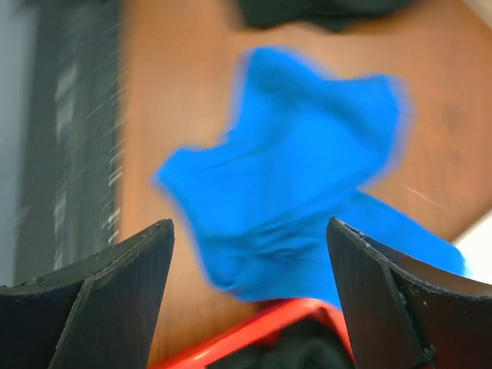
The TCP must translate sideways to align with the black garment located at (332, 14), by 8.9 centimetres to the right.
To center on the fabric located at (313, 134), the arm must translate right.
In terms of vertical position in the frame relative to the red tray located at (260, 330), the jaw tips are further up.
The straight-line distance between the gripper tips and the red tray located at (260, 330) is 13.9 centimetres.
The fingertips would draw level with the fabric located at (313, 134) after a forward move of 14.8 centimetres.
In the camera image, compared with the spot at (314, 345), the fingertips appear higher.
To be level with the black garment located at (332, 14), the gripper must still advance 27.4 centimetres.
